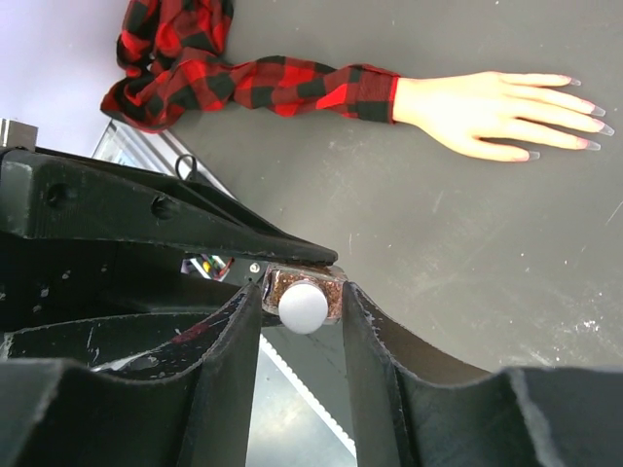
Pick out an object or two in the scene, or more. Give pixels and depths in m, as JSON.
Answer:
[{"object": "nails", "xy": [600, 111], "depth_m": 0.365}]

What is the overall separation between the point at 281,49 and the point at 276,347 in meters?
0.412

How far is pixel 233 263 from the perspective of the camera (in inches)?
22.05

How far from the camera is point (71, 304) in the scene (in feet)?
0.431

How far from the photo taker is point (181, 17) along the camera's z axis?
52.5 cm

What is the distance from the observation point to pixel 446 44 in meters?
0.427

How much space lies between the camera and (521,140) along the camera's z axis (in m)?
0.395

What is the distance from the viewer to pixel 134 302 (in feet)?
0.458

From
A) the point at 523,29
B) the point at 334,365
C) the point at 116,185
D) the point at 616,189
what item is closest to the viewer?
the point at 116,185

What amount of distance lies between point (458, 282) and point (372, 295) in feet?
0.339

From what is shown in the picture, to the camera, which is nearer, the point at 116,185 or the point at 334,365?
the point at 116,185

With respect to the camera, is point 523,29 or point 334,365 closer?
point 523,29

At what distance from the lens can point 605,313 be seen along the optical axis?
0.369 meters

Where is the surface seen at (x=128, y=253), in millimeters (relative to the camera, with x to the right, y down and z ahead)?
(-74, 7, 154)

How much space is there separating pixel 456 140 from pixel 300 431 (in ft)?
1.387

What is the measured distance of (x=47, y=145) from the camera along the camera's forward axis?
61.8 centimetres

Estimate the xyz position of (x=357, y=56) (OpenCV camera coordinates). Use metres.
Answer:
(0.058, -0.224, 0.473)

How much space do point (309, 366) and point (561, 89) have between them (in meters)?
0.431
